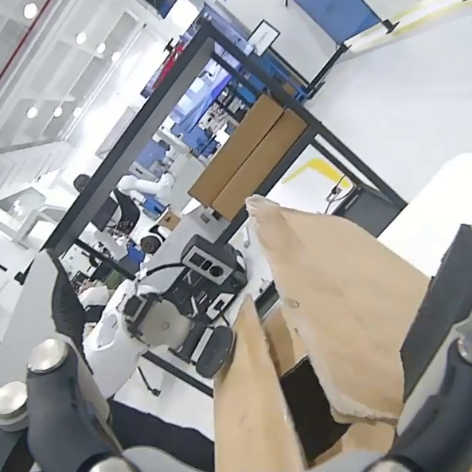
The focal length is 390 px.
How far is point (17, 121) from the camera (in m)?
5.262
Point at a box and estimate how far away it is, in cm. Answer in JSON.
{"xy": [265, 112], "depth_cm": 88.5}
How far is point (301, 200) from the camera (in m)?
2.376
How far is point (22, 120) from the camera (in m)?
5.287
